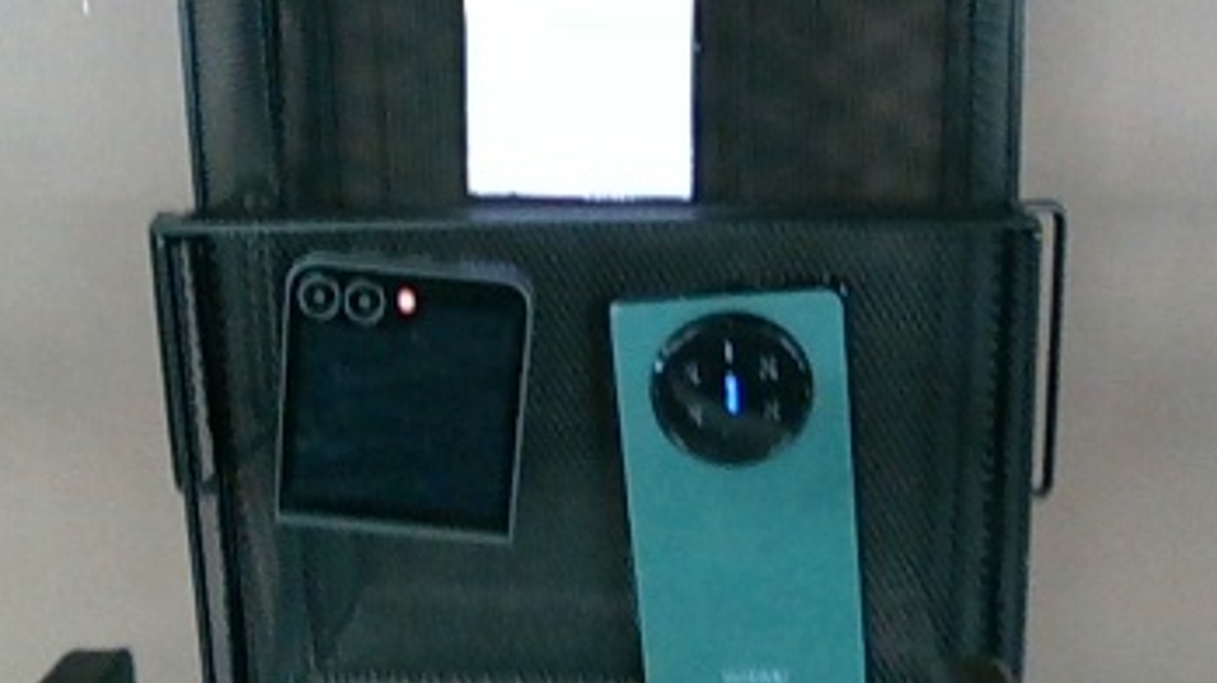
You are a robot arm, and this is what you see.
Which is at a greater distance from the camera, the lilac phone at (580, 67) or the rack? Return JSON.

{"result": "lilac phone"}

What would you say the width of the black phone at (399, 398) is, in metres? Round it. Return JSON.

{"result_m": 0.07}

Camera distance of the green phone at (744, 524), in metres? Round it. Return JSON.

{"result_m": 0.40}

distance the lilac phone at (580, 67) and the green phone at (744, 524)
(in metres) Round it. Return JSON.

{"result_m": 0.19}

